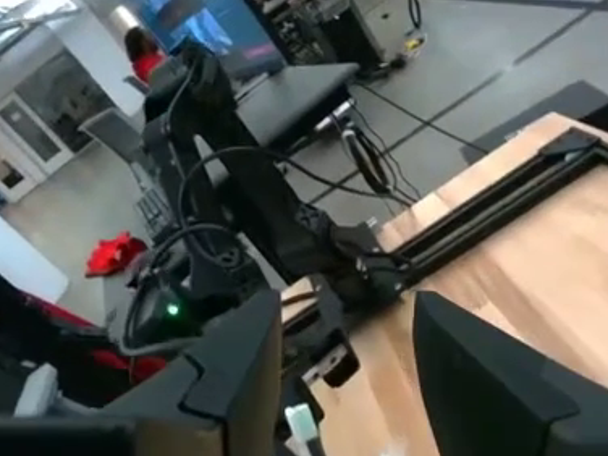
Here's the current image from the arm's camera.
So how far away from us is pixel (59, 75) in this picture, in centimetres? Approximately 479.0 cm.
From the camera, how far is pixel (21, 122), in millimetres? Approximately 4790 mm.
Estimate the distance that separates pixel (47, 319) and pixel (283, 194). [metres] Approximately 0.342 m.
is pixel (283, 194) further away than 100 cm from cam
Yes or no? No.
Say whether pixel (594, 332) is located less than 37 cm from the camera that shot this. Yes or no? No.
